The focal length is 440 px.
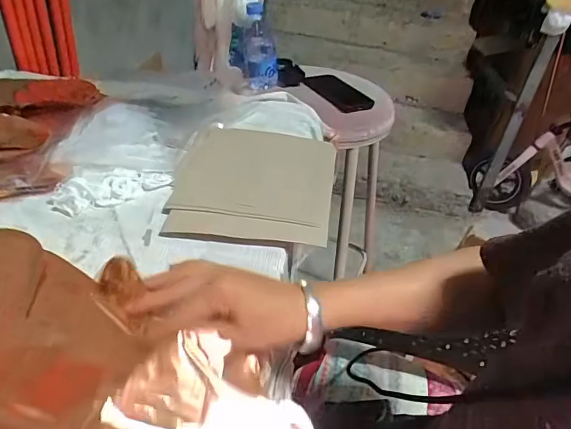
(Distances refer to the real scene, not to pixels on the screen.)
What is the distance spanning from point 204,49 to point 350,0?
1630mm

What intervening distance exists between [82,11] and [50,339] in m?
1.14

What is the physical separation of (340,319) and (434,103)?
188.0 centimetres

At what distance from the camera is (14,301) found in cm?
43.5

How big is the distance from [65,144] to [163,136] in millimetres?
149

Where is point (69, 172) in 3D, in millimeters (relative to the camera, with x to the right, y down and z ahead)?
(-305, -59, 620)

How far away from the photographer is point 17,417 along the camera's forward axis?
31.0 centimetres

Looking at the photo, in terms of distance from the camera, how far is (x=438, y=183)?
6.003 feet

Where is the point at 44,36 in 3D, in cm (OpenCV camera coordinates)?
(-52.4, -38.6, 95.2)

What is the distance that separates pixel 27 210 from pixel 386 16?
1900mm

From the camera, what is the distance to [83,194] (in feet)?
1.78

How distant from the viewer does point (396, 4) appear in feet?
7.48

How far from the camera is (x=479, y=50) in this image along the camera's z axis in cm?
173.9

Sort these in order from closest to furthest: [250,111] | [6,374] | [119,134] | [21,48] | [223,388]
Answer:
[223,388] → [6,374] → [119,134] → [250,111] → [21,48]

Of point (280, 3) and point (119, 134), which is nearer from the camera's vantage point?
point (119, 134)

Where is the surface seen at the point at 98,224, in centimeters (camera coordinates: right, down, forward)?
(-22.4, 1.2, 52.5)

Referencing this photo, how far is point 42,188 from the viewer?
1.820ft

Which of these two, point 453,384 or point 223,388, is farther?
point 453,384

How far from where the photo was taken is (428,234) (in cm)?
174.8

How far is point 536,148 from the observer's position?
5.440 feet

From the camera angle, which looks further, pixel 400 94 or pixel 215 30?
pixel 400 94

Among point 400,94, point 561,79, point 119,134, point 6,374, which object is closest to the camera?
point 6,374

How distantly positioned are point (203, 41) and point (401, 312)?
769mm
